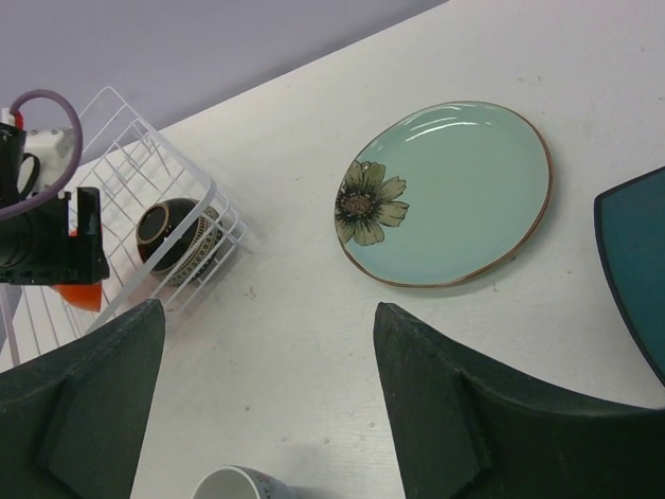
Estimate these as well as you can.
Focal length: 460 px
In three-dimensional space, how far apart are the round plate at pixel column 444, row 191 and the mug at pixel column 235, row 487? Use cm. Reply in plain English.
Between the round plate at pixel column 444, row 191 and the mug at pixel column 235, row 487, the distance is 32 cm.
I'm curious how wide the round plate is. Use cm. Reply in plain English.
To fit around the round plate, the fingers should spread 20 cm.
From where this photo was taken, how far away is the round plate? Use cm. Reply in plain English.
The range from the camera to the round plate is 44 cm.
